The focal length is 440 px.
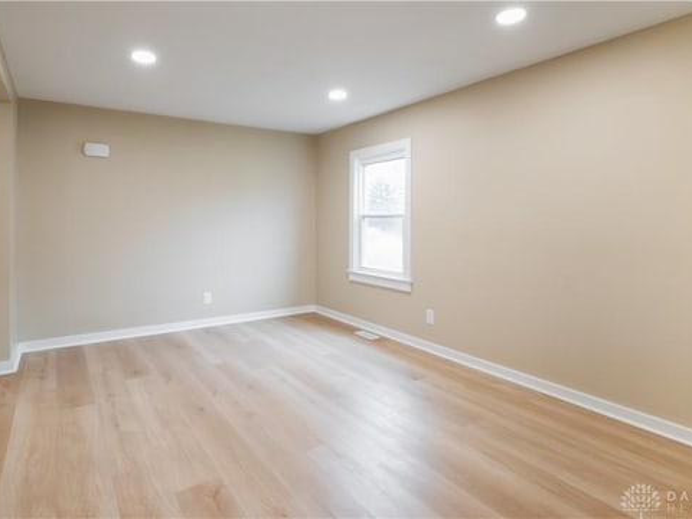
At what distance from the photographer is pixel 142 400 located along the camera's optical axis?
2898mm

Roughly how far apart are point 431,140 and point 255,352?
2.57 meters

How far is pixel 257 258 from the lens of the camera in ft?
17.5

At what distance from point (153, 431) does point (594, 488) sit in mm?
2312

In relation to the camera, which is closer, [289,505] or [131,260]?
[289,505]

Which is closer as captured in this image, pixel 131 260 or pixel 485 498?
pixel 485 498

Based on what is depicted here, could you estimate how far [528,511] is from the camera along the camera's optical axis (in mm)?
1953

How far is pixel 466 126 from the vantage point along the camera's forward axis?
12.5 ft

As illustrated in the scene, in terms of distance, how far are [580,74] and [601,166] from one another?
640 millimetres

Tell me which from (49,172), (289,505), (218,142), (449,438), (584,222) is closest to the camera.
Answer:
(289,505)

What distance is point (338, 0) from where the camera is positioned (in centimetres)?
229

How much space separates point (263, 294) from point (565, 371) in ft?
11.2

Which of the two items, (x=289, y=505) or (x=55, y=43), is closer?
(x=289, y=505)

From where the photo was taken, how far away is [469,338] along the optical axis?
3.85 metres

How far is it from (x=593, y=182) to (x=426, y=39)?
143 cm

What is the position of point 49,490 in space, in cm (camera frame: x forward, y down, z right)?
(189, 107, -136)

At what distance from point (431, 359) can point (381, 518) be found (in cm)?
224

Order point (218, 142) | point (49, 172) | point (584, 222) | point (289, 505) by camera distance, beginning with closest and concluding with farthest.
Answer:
1. point (289, 505)
2. point (584, 222)
3. point (49, 172)
4. point (218, 142)

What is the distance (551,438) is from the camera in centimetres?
260

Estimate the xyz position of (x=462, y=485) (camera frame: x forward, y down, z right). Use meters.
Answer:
(2.12, 1.07, 0.54)

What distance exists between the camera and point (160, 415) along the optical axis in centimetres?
268

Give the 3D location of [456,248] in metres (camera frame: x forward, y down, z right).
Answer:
(3.95, -0.10, 0.96)

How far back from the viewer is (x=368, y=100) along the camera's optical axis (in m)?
4.11
